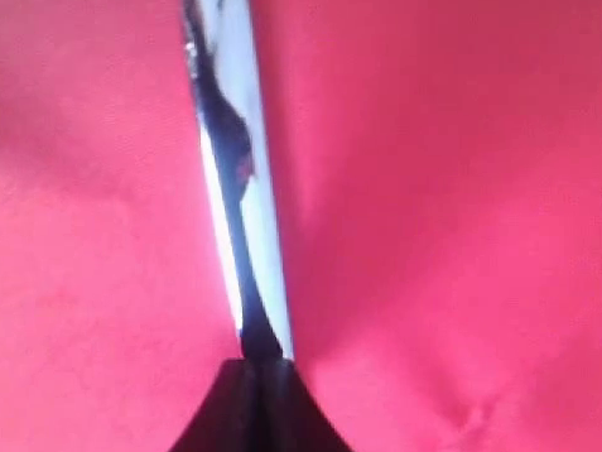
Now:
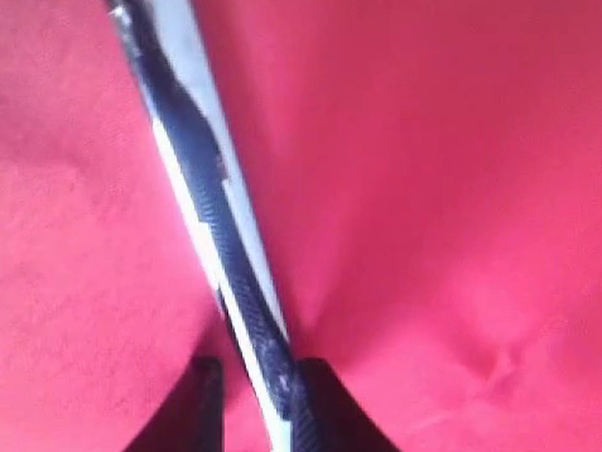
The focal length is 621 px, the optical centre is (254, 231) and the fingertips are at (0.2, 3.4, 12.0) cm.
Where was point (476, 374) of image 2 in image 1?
[450, 423]
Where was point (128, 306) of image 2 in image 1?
[151, 334]
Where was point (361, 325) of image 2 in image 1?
[352, 363]
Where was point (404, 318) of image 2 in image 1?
[390, 362]
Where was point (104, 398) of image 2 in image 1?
[114, 420]
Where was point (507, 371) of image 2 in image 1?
[479, 424]
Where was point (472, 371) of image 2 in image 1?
[447, 420]
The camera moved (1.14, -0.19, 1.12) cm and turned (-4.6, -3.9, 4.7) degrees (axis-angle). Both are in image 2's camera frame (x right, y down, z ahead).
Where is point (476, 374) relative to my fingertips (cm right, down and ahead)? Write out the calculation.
In image 1: (450, 423)
Lens distortion: small
With the camera's turn undone = (450, 423) rotated by (4.6, 3.9, -4.7) degrees = (506, 355)
Disparity in x = 506 - 476 = 30 px
Pixels from centre = 506 - 254 = 252 px
Depth = (focal length * move right - pixels from centre * move ahead) / disparity = (621 * 1.14 - 252 * 1.12) / 30 = (707.94 - 282.24) / 30 = 425.7 / 30 = 14.2 cm
Right of the camera = (x - centre x) * depth / focal length = (476 - 254) * 14.2 / 621 = 5.1 cm
Down from the camera = (y - centre y) * depth / focal length = (374 - 231) * 14.2 / 621 = 3.3 cm
From the fingertips = (right, down, depth) - fingertips = (5.1, 3.3, 14.2) - (0.2, 3.4, 12.0) = (4.9, -0.1, 2.2) cm
Is that point where the fingertips would close? no
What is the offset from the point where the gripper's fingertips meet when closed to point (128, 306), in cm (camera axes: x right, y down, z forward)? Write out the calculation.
In image 1: (151, 334)
Lens distortion: small
With the camera's turn undone = (151, 334) rotated by (4.6, 3.9, -4.7) degrees = (201, 289)
Disparity in x = 201 - 128 = 73 px
Pixels from centre = 201 - 254 = -53 px
Depth = (focal length * move right - pixels from centre * move ahead) / disparity = (621 * 1.14 - (-53) * 1.12) / 73 = (707.94 - (-59.36)) / 73 = 767.3 / 73 = 10.5 cm
Right of the camera = (x - centre x) * depth / focal length = (128 - 254) * 10.5 / 621 = -2.1 cm
Down from the camera = (y - centre y) * depth / focal length = (306 - 231) * 10.5 / 621 = 1.3 cm
From the fingertips = (right, down, depth) - fingertips = (-2.1, 1.3, 10.5) - (0.2, 3.4, 12.0) = (-2.3, -2.1, -1.5) cm
Is that point where the fingertips would close? no
